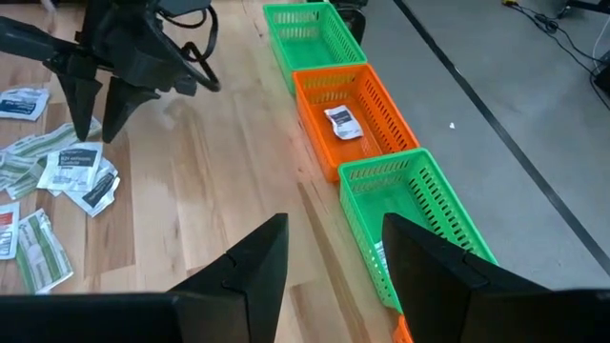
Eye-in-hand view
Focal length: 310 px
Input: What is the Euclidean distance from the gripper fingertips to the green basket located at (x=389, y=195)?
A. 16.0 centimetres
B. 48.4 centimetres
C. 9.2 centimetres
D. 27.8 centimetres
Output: D.
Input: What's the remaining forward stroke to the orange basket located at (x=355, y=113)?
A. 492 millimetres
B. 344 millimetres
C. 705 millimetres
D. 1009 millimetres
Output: B.
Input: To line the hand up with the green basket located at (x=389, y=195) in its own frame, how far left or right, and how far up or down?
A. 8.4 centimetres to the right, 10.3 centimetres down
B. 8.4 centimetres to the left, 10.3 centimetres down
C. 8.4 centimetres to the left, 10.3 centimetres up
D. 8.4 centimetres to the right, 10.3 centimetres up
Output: A.
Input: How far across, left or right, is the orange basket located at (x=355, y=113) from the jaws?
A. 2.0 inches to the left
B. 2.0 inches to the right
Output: B.
